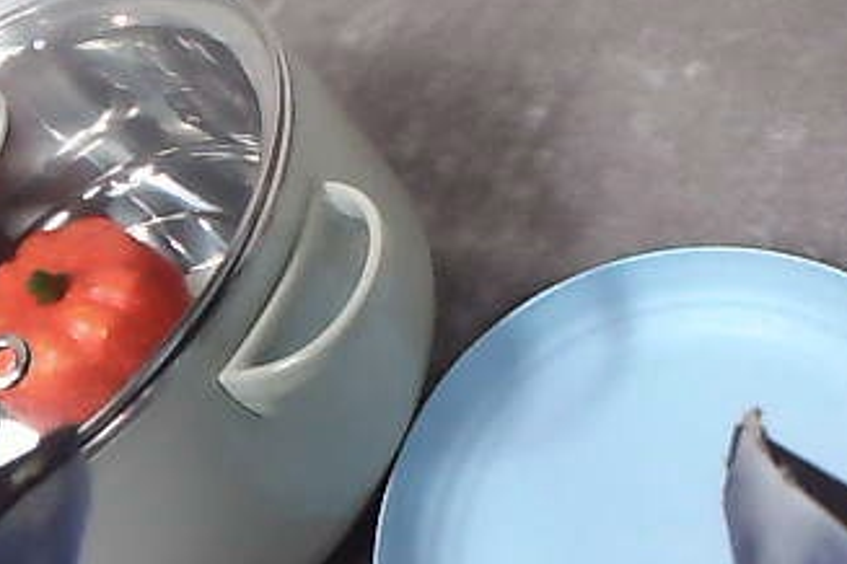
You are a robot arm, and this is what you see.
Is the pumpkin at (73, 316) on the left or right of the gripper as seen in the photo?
left

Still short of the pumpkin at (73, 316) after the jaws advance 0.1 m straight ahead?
yes

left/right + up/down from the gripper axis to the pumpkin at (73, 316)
0.113 m to the left, 0.098 m down

